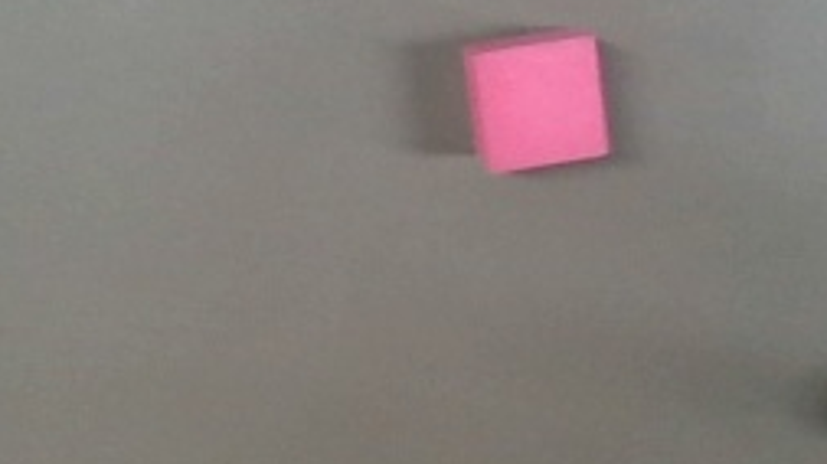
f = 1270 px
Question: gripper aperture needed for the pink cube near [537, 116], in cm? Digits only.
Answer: 6.2

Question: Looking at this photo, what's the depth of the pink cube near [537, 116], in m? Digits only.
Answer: 0.614

